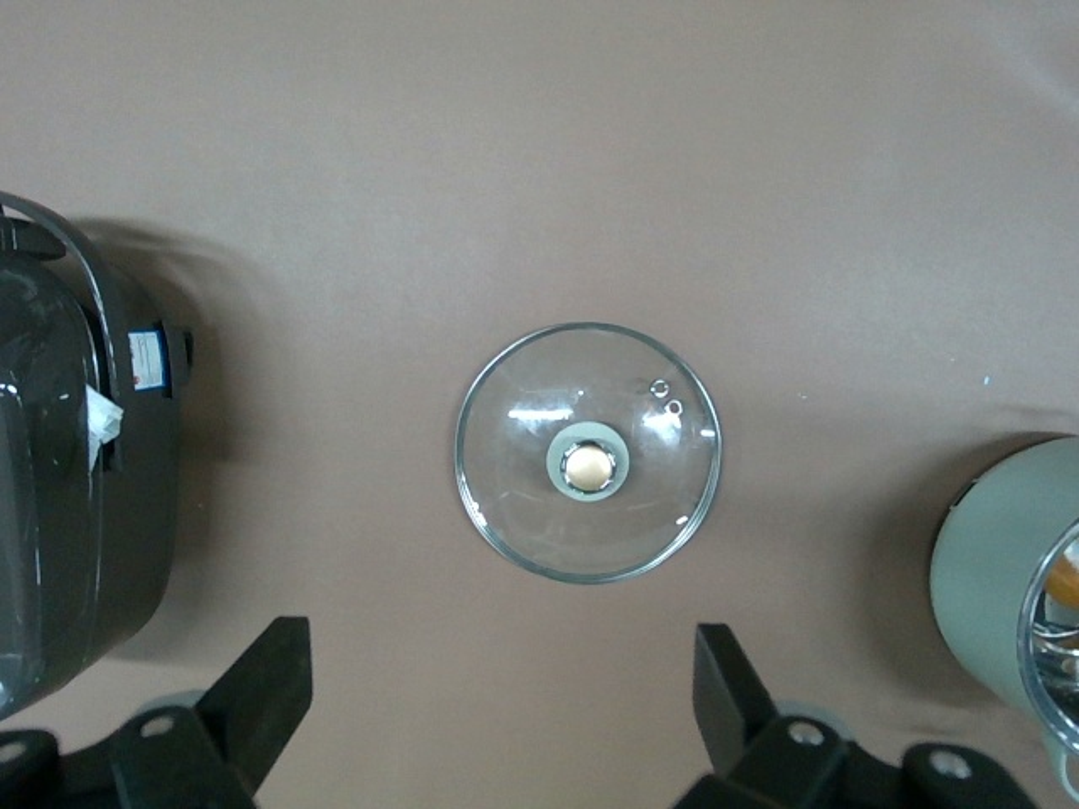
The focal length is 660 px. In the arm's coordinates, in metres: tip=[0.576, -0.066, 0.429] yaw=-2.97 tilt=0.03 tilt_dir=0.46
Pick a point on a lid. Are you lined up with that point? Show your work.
Lid: pixel (590, 442)
Where the gripper would land: (550, 433)
Gap right in the picture ~ 0.035 m
Gap up in the picture ~ -0.002 m
Picture right, in the arm's axes = (cos(yaw), sin(yaw)) = (cos(-2.97), sin(-2.97)) = (-0.985, -0.171)
Picture up, in the arm's axes = (-sin(yaw), cos(yaw)) = (0.171, -0.985)
Move = gap right * picture right + gap up * picture up = 0.035 * (-0.985, -0.171) + (-0.002) * (0.171, -0.985) = (-0.035, -0.004) m
Target = tip + move = (0.576, -0.066) + (-0.035, -0.004) = (0.541, -0.070) m
Length of the move = sqrt((-0.035)**2 + (-0.004)**2) = 0.035 m
Lined up (within 0.02 m)? 0.035 >= 0.02, so no
